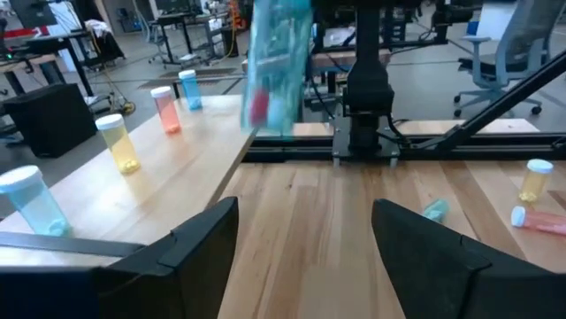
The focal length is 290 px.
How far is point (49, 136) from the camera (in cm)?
254.6
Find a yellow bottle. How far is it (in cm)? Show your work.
Position in the image: (110, 125)
Opposite edges: (107, 116), (134, 170)
Size in pixels = sqrt((134 - 107)^2 + (170 - 116)^2) = 60 px
Actual size ≈ 6.3 cm
Distance from the camera = focal length * actual size / size in pixels = 290 * 6.3 / 60 = 30.4 cm
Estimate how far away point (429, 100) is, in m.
2.69
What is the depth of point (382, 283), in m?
0.33
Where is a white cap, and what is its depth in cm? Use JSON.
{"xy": [19, 178], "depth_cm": 20.8}
